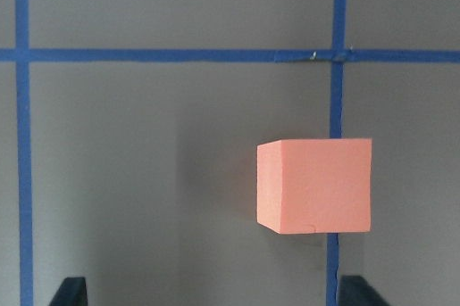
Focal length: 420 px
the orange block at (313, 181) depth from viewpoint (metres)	0.27
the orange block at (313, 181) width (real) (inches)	3
